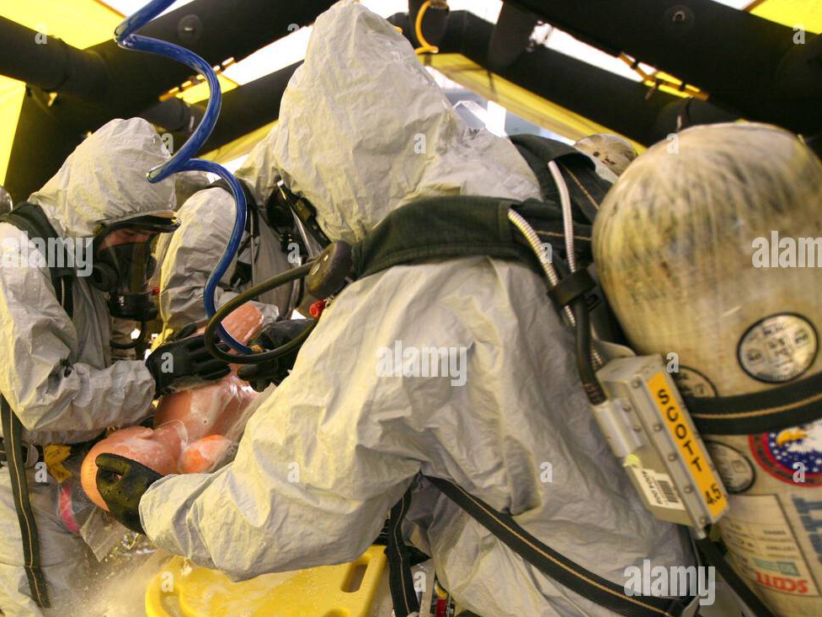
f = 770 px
**Question:** Can you estimate how wide the black glove near (184, 365) actually is?
A) 0.20m
B) 0.11m
**Answer:** B)

**Question:** How long is the respirator face shield in actual size?
A) 0.22m
B) 0.15m
**Answer:** A)

**Question:** What's the depth of the respirator face shield in this frame?
A) 1.65m
B) 4.17m
C) 2.62m
D) 6.63m
**Answer:** A)

